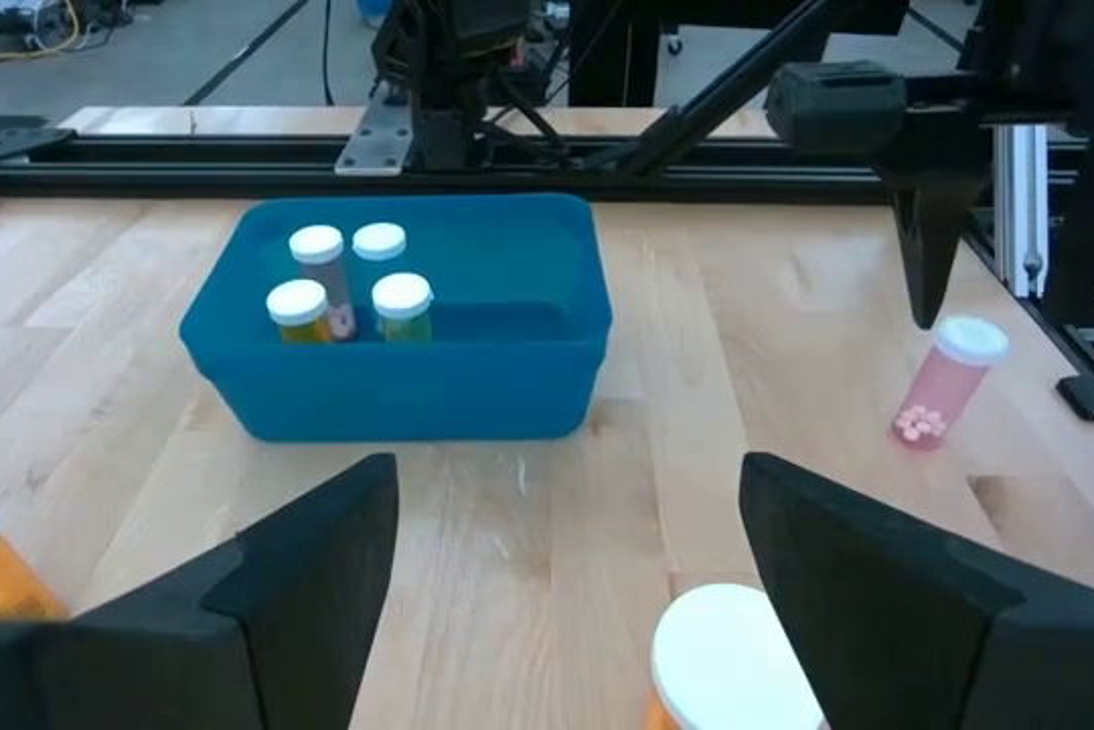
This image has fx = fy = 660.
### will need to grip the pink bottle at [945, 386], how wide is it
2.4 centimetres

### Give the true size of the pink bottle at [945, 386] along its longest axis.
6.5 centimetres

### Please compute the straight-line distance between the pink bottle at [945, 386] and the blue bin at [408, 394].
23.6 centimetres

